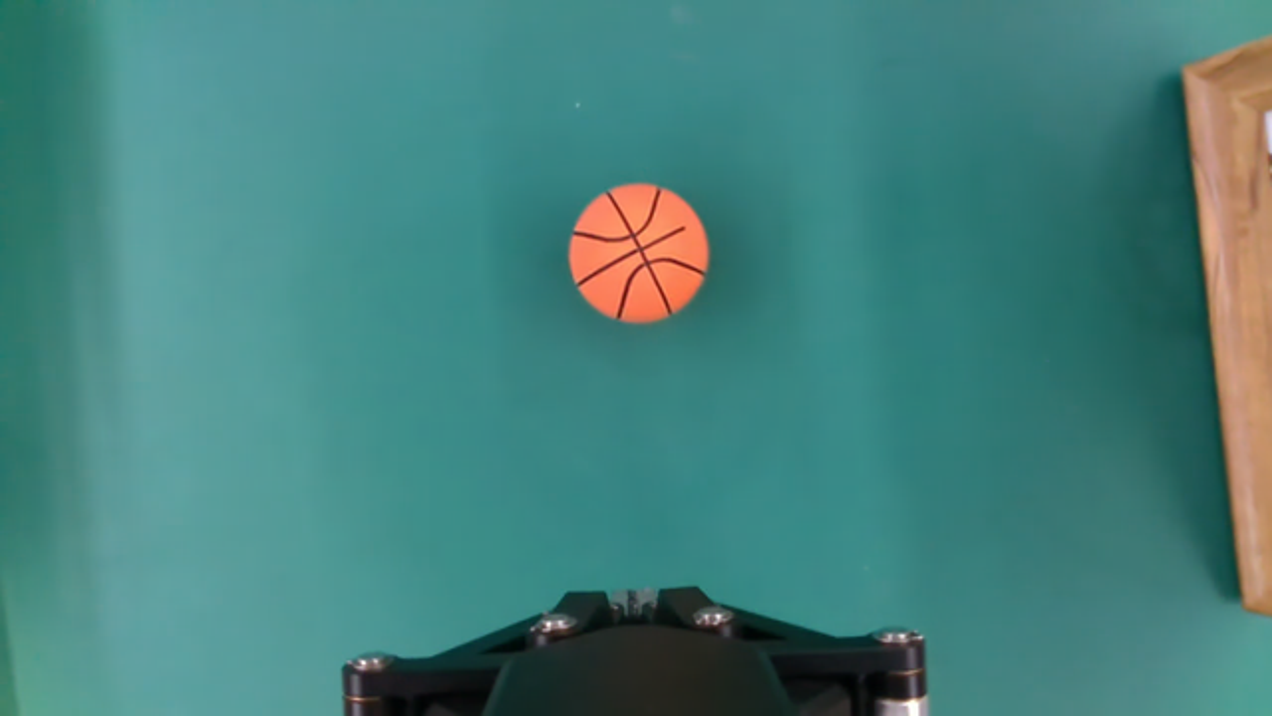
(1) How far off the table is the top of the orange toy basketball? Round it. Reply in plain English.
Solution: The top of the orange toy basketball is 0.05 meters above the table.
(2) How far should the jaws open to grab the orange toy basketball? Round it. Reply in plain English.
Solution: A grasp on the orange toy basketball requires a jaw opening of about 0.06 meters.
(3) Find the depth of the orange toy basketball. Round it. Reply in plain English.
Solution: The orange toy basketball lies at roughly 0.37 meters from the camera.
